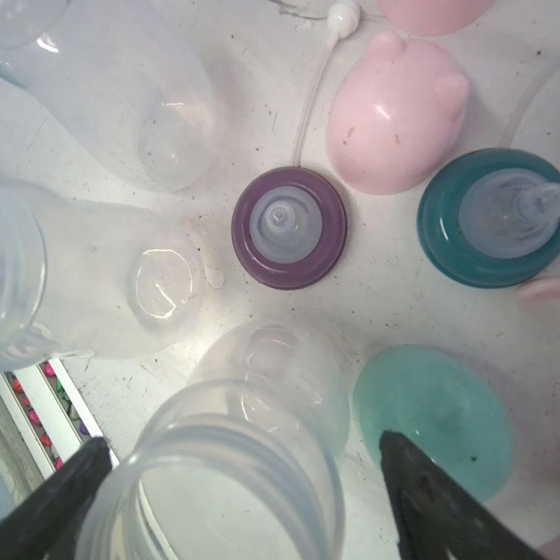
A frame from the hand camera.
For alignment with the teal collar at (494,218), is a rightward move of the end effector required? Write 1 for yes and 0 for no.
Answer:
1
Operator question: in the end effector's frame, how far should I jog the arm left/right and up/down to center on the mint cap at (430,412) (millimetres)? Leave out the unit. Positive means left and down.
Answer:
-79, 21
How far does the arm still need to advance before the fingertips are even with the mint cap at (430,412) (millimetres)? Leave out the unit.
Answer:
33
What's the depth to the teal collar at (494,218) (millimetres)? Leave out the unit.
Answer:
148
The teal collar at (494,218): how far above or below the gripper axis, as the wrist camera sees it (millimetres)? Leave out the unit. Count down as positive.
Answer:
-43
